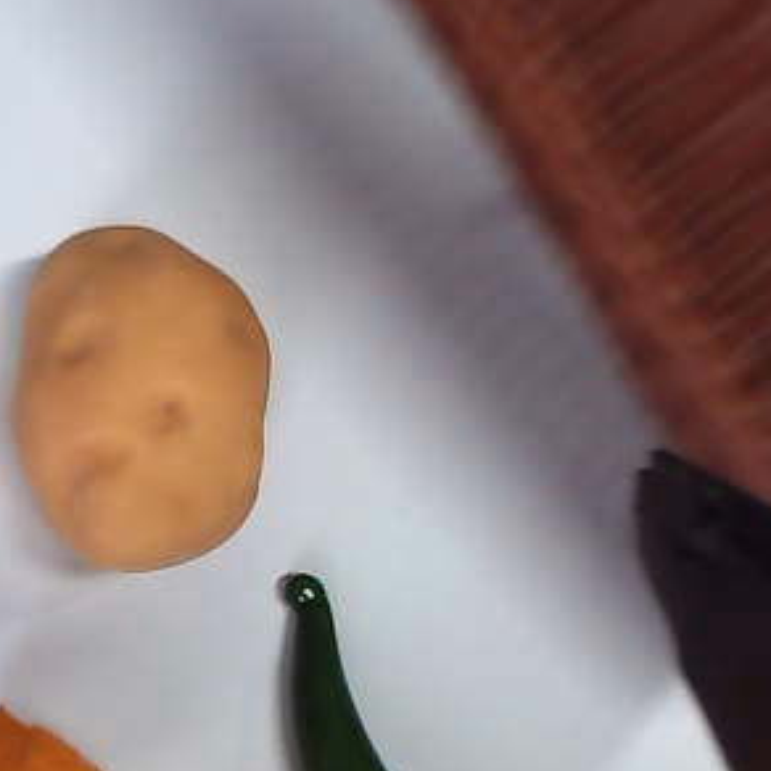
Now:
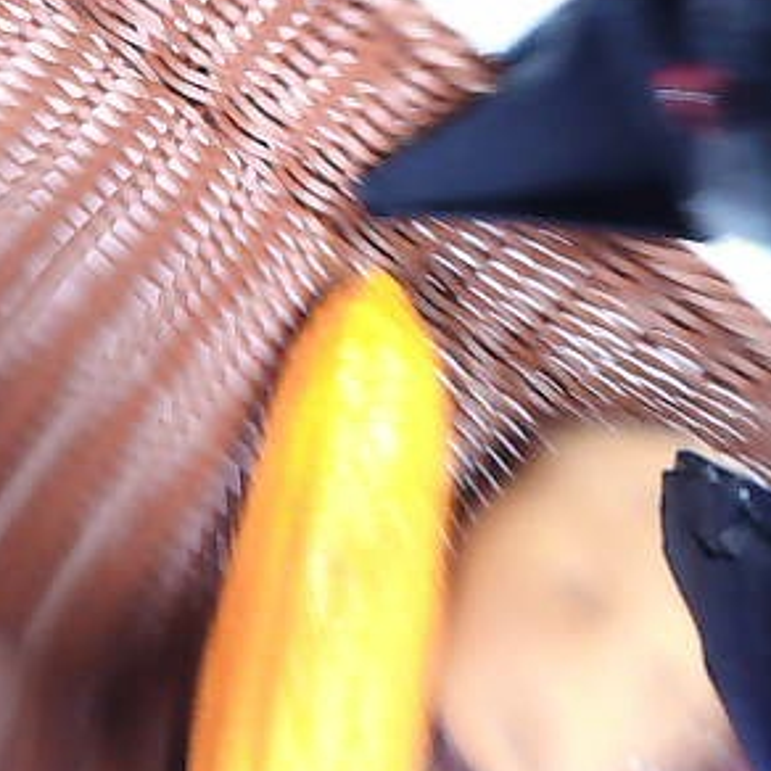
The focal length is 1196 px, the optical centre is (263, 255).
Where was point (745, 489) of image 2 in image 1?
on the gripper
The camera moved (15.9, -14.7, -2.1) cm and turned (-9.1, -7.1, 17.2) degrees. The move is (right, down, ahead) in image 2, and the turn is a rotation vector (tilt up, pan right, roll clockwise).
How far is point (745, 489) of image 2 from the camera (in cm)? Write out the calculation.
Match in image 1: it moves with the camera, so can't triangulate
Depth by eye ~ 10.2 cm
